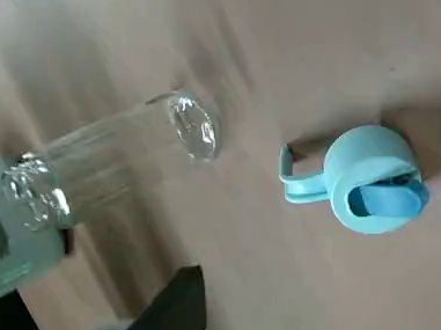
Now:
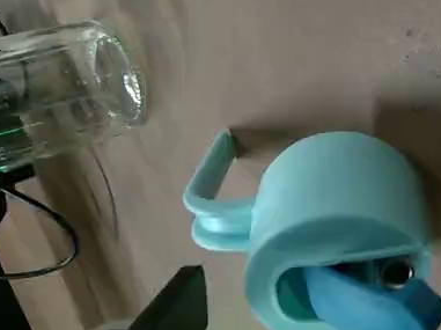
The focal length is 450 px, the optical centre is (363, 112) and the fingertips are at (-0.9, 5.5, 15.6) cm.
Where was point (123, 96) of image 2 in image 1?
[199, 140]
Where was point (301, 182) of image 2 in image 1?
[348, 151]
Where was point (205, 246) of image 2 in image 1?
[297, 202]
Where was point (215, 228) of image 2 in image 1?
[302, 191]
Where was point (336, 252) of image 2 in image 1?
[373, 177]
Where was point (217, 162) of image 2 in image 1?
[286, 163]
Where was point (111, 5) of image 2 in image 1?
[186, 79]
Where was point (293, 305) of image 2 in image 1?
[358, 210]
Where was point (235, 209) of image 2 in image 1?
[312, 177]
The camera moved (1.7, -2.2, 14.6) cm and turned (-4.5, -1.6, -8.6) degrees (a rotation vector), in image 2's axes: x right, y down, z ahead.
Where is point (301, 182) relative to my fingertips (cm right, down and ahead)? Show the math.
Match in image 1: (348, 151)
Lens distortion: small
With the camera's turn undone = (348, 151) rotated by (4.5, 1.6, 8.6) degrees = (358, 114)
Disparity in y = 114 - 182 = -68 px
Pixels from centre = 114 - 112 = 2 px
Depth = (focal length * move down - pixels from centre * move ahead) / disparity = (450 * (-2.2) - 2 * 14.6) / (-68) = (-990 - 29.2) / (-68) = -1019.2 / (-68) = 15.0 cm
Right of the camera = (x - centre x) * depth / focal length = (301 - 363) * 15.0 / 450 = -2.1 cm
Down from the camera = (y - centre y) * depth / focal length = (182 - 112) * 15.0 / 450 = 2.3 cm
Offset = (right, down, depth) - fingertips = (-2.1, 2.3, 15.0) - (-0.9, 5.5, 15.6) = (-1.2, -3.2, -0.6) cm
Between the fingers? no
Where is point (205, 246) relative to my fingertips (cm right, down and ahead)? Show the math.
Match in image 1: (297, 202)
Lens distortion: small
With the camera's turn undone = (297, 202) rotated by (4.5, 1.6, 8.6) degrees = (301, 156)
Disparity in x = 301 - 205 = 96 px
Pixels from centre = 301 - 363 = -62 px
Depth = (focal length * move right - pixels from centre * move ahead) / disparity = (450 * 1.7 - (-62) * 14.6) / 96 = (765 - (-905.2)) / 96 = 1670.2 / 96 = 17.4 cm
Right of the camera = (x - centre x) * depth / focal length = (205 - 363) * 17.4 / 450 = -6.1 cm
Down from the camera = (y - centre y) * depth / focal length = (246 - 112) * 17.4 / 450 = 5.2 cm
Offset = (right, down, depth) - fingertips = (-6.1, 5.2, 17.4) - (-0.9, 5.5, 15.6) = (-5.2, -0.3, 1.8) cm
Between the fingers? no
